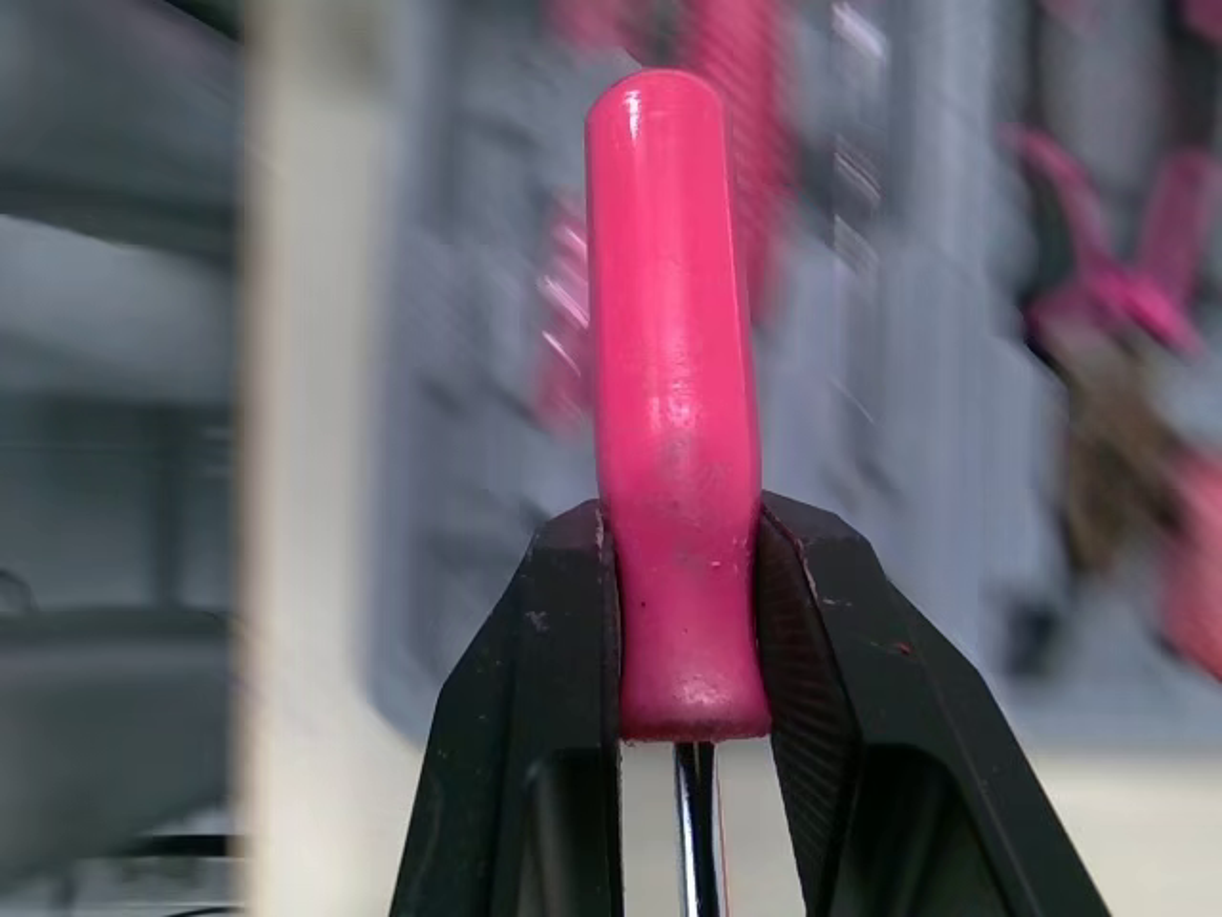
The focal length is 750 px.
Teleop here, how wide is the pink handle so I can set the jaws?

Approximately 19 mm

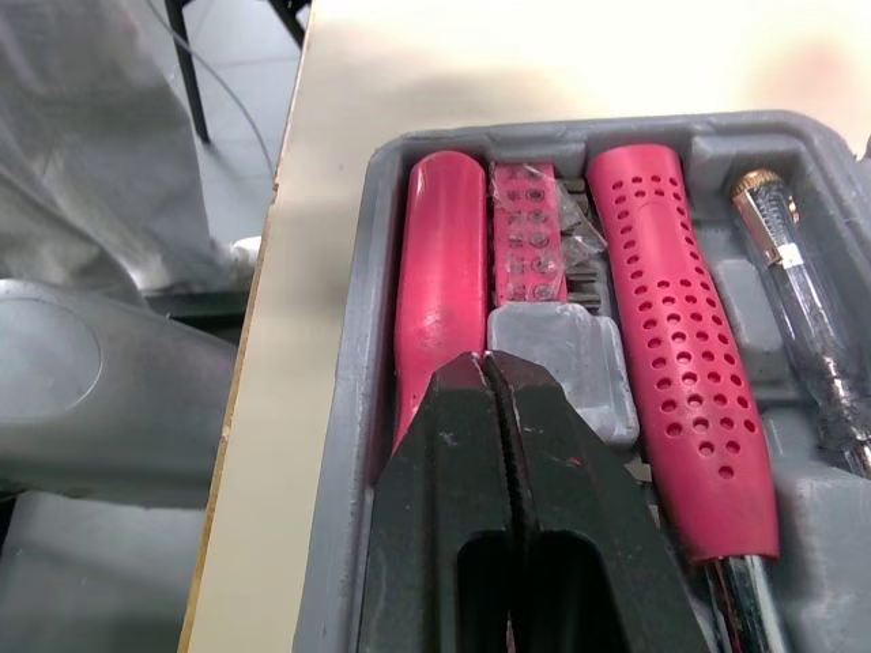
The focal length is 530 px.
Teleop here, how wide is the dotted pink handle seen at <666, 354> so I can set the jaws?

Approximately 22 mm

